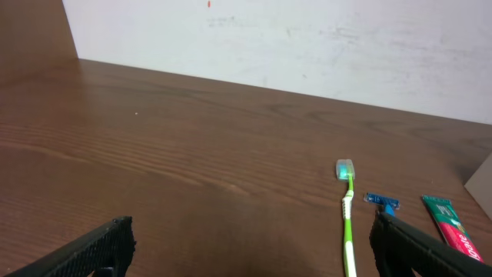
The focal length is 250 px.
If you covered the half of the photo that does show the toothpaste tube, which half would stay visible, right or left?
Left
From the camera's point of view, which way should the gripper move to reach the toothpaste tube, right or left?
Right
